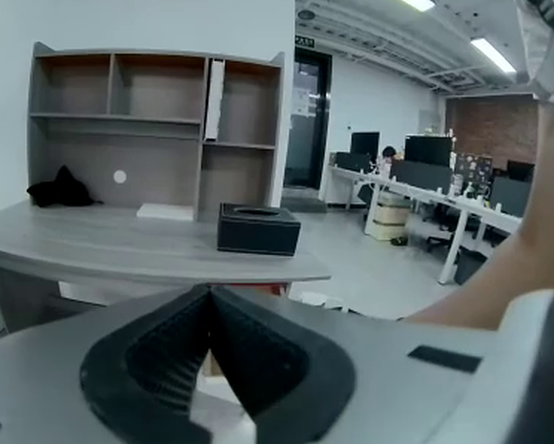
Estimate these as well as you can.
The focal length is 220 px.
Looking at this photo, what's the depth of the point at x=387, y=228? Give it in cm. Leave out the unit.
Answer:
345.1
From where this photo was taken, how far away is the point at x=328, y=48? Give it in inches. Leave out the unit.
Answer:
140.9
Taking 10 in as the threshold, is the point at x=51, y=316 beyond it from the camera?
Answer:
yep
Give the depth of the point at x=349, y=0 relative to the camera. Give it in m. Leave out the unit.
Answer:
2.107
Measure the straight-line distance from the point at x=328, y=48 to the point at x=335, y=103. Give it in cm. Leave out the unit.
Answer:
108.5
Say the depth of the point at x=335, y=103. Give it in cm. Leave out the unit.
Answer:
395.6
